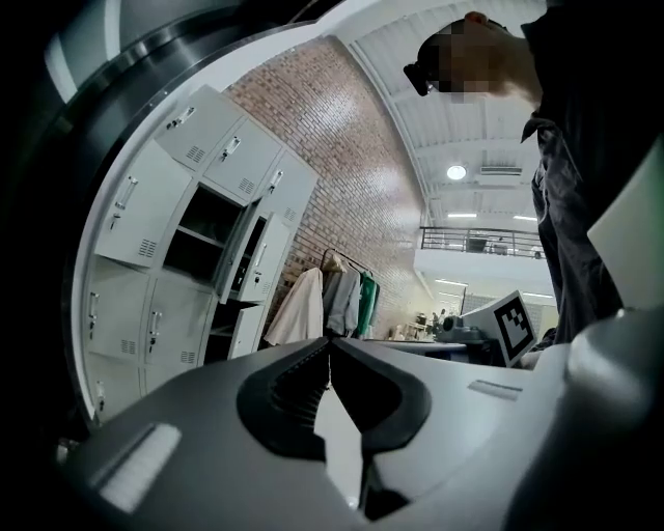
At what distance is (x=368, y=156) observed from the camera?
2308 mm

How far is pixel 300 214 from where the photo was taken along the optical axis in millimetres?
960

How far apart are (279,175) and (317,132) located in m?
1.195

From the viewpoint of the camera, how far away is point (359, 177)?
2159mm

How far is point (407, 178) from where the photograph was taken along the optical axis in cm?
392.4

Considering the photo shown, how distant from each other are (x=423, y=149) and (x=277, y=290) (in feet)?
18.402

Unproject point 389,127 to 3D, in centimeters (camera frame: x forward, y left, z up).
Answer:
(291.6, -136.1, 325.8)

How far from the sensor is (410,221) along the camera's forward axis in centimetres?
431.5

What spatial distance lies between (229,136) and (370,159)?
2438mm

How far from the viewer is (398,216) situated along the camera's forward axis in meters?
3.503

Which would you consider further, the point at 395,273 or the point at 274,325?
the point at 395,273

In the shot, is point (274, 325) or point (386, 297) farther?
point (386, 297)

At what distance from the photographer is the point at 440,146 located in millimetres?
3435

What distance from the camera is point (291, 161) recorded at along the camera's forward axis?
849 millimetres

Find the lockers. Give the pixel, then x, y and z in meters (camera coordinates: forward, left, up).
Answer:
(197, 240), at (0.620, 0.654, 0.113)

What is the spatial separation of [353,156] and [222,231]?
6.863ft

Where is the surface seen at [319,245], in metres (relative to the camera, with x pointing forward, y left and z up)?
(1.700, 0.147, 0.198)

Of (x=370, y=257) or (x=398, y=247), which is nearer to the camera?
(x=370, y=257)
